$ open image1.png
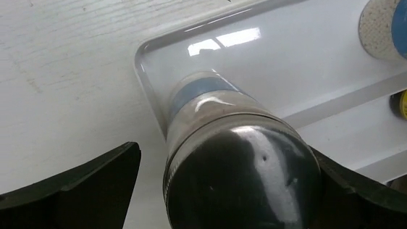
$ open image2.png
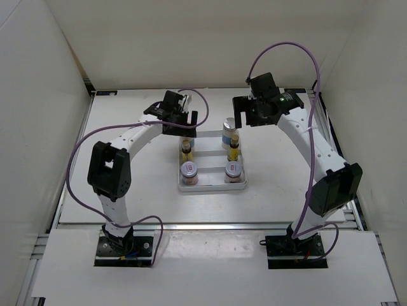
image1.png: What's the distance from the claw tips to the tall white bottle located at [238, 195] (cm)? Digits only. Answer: 5.4
